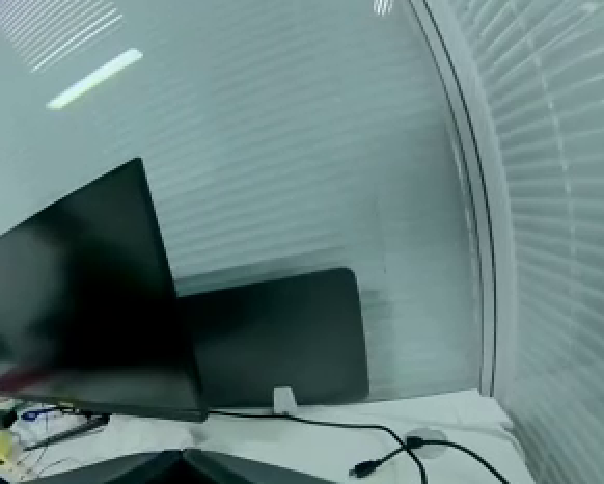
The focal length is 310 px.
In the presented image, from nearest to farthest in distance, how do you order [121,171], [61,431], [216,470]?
[216,470] → [121,171] → [61,431]

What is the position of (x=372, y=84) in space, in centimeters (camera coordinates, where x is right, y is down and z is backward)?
(12.1, -24.9, -51.2)

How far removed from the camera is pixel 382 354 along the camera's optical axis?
556 millimetres

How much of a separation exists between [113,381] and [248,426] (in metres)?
0.26

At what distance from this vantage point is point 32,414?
491mm

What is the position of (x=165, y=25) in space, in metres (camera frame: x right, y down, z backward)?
(-0.225, -0.426, -0.518)

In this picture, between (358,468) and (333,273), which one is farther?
(333,273)

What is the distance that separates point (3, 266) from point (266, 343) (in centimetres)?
53.6

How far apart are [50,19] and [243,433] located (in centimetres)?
100.3

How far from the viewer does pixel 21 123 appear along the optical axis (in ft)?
1.82

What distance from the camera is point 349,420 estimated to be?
0.50 m

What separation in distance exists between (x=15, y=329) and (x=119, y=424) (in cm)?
30.3

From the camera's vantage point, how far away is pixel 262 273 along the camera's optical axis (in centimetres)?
56.0

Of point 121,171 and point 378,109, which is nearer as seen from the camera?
point 121,171

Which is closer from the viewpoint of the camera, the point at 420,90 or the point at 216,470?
the point at 216,470

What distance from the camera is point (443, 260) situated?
53.2 cm

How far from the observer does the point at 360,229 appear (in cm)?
54.0

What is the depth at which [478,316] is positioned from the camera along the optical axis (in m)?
0.53

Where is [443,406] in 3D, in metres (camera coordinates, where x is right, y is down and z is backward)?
(0.255, 0.262, -0.506)

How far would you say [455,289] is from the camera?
53.5 centimetres

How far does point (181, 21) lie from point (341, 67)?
0.30 m

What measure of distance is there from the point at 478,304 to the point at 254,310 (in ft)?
1.24

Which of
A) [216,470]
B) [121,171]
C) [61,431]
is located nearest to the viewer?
[216,470]
